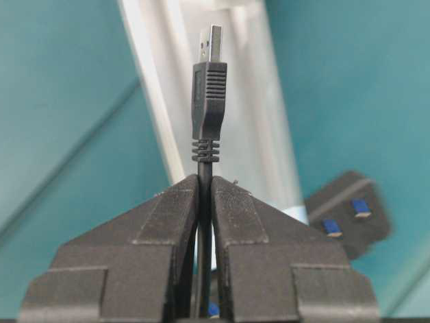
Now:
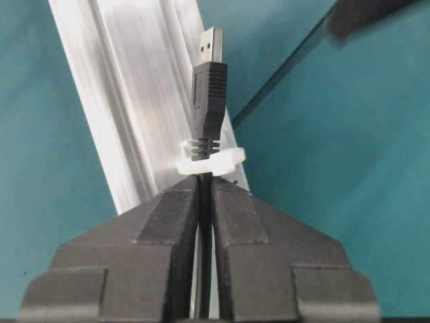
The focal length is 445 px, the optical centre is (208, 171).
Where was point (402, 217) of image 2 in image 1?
[382, 72]
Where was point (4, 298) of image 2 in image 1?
[8, 130]
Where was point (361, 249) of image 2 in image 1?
[343, 100]
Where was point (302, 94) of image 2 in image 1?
out of view
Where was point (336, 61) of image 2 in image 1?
out of view
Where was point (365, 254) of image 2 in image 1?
[346, 105]
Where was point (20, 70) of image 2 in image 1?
out of view
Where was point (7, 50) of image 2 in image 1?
out of view
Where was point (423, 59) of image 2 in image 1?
out of view
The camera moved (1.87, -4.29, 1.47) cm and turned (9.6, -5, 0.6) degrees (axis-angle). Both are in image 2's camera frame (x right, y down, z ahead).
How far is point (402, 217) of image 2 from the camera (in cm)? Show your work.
In image 1: (382, 72)
Lens distortion: small
Corrected for the turn = (382, 72) rotated by (-9.6, 5, -0.6) degrees = (423, 144)
Shift in y = 144 - 217 = -73 px
Pixels from centre = 144 - 171 = -27 px
Depth = (focal length · move down - pixels from centre · move ahead) / shift = (445 · (-4.29) - (-27) · 1.47) / (-73) = (-1909.05 - (-39.69)) / (-73) = -1869.36 / (-73) = 25.6 cm
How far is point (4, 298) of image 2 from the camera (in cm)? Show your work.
In image 1: (8, 130)
Lens distortion: small
Corrected for the turn = (8, 130) rotated by (-9.6, 5, -0.6) degrees = (53, 207)
Shift in y = 207 - 298 = -91 px
Pixels from centre = 207 - 171 = 36 px
Depth = (focal length · move down - pixels from centre · move ahead) / shift = (445 · (-4.29) - 36 · 1.47) / (-91) = (-1909.05 - 52.92) / (-91) = -1961.97 / (-91) = 21.6 cm
